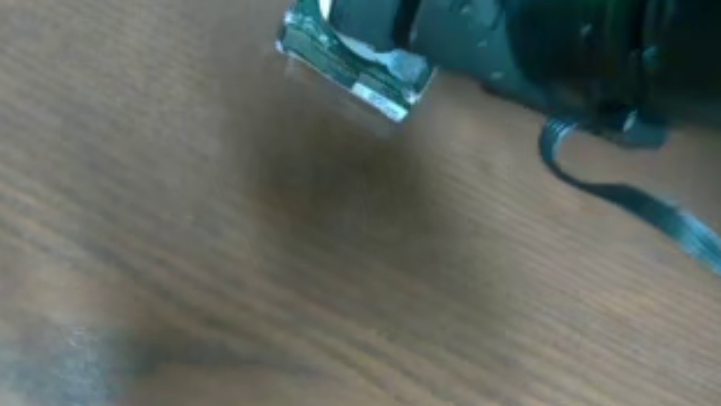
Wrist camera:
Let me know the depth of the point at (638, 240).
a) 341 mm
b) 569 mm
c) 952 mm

a)

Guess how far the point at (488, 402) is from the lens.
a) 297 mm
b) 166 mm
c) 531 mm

a)

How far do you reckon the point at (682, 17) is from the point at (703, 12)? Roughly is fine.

5 mm.

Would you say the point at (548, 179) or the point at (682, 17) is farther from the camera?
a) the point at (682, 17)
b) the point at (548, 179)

b)

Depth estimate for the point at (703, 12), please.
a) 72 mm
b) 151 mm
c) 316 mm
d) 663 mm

b)

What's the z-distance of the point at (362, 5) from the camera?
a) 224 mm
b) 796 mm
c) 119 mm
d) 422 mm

a)

